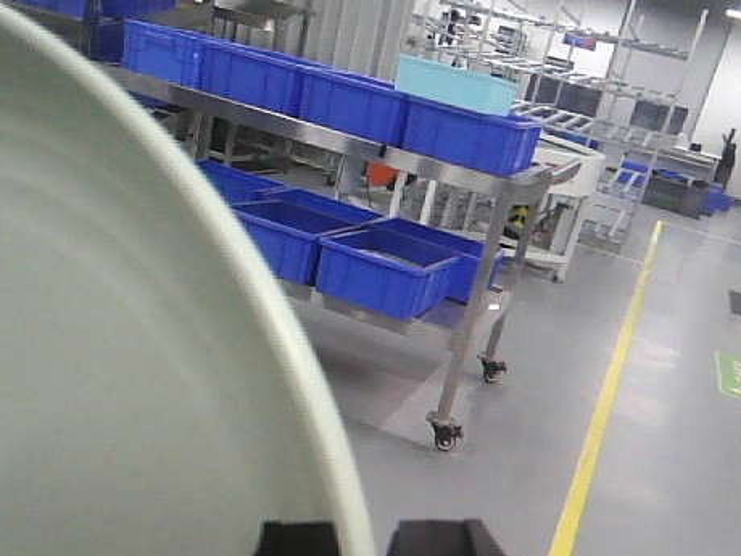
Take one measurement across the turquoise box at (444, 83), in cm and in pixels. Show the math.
True span ≈ 31.6 cm
Edge pixels: (397, 72), (513, 100)
Span in pixels = √((513 − 397)² + (100 − 72)²) = 119 px
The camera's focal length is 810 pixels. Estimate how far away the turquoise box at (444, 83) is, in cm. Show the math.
Depth = focal length × true span ÷ span in pixels = 810 × 31.6 ÷ 119 = 215.1 cm
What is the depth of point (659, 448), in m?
2.788
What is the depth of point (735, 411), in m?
3.273
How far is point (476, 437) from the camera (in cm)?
254.9
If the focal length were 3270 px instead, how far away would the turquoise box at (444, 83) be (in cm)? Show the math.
Depth = focal length × true span ÷ span in pixels = 3270 × 31.6 ÷ 119 = 868.3 cm
